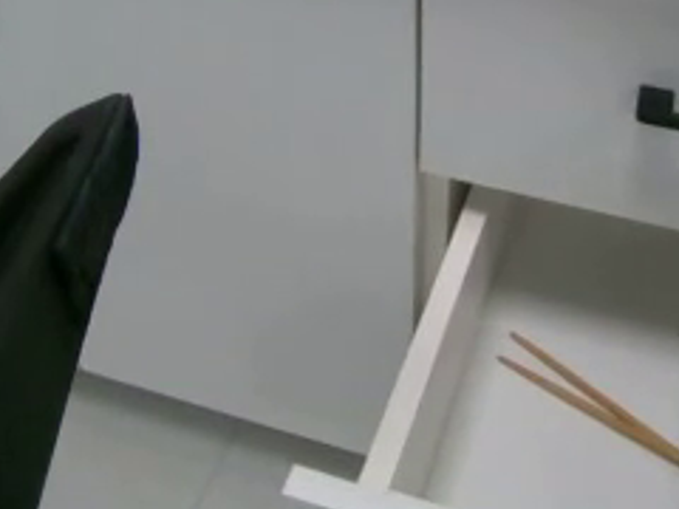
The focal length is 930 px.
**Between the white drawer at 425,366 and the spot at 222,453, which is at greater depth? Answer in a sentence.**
Of the two, the white drawer at 425,366 and the spot at 222,453, the farther is the spot at 222,453.

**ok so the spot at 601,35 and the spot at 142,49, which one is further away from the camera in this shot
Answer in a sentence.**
Between the spot at 601,35 and the spot at 142,49, the more distant from the lens is the spot at 142,49.

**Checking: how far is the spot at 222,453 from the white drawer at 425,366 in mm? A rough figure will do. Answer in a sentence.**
Between the spot at 222,453 and the white drawer at 425,366, the distance is 526 mm.

